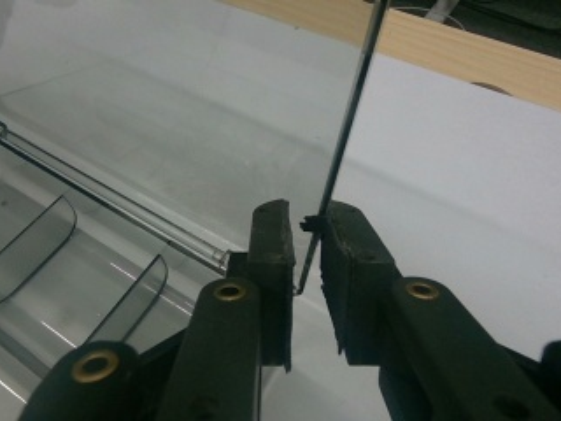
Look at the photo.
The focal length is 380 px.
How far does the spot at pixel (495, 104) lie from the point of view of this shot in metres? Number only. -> 0.243
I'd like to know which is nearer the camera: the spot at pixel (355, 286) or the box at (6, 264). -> spot at pixel (355, 286)
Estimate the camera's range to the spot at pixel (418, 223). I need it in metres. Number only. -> 0.197
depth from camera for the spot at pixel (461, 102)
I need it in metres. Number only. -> 0.244
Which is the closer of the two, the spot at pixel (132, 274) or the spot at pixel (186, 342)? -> spot at pixel (186, 342)
